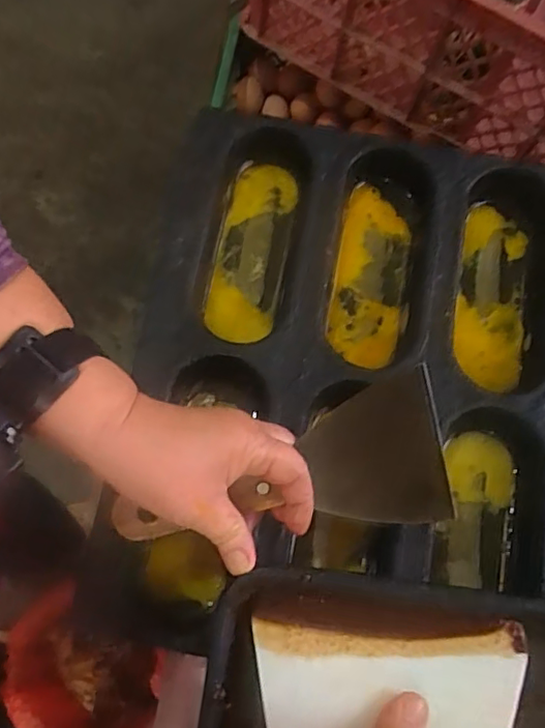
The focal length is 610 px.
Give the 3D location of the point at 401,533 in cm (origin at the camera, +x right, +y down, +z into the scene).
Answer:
(8.3, 11.1, 39.1)

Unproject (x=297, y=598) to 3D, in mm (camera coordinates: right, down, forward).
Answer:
(14, 135, 341)

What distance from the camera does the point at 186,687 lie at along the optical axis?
0.399 m

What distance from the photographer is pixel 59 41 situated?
1.503 meters

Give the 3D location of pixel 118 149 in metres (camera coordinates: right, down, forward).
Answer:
(-0.369, -0.504, 1.456)

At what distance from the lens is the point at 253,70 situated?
869 millimetres

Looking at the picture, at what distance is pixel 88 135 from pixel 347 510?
4.455ft

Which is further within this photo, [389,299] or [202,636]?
[389,299]

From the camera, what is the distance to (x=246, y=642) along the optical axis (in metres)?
0.339

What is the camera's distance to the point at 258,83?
0.881m

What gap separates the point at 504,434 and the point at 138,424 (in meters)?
0.266

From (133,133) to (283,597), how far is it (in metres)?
1.371

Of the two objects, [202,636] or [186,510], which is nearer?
[186,510]

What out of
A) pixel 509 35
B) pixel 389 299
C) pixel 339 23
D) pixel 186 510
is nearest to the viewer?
pixel 186 510

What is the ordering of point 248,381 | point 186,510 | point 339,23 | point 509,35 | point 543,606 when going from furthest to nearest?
point 339,23, point 509,35, point 248,381, point 543,606, point 186,510

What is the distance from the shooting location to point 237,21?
82.7 cm

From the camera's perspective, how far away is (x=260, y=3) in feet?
2.544

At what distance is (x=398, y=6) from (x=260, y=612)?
63.1cm

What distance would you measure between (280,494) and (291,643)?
0.276 ft

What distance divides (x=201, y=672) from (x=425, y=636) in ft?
0.530

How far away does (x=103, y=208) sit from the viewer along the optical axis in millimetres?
1319

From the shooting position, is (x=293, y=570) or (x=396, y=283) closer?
(x=293, y=570)

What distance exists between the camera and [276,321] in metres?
0.463
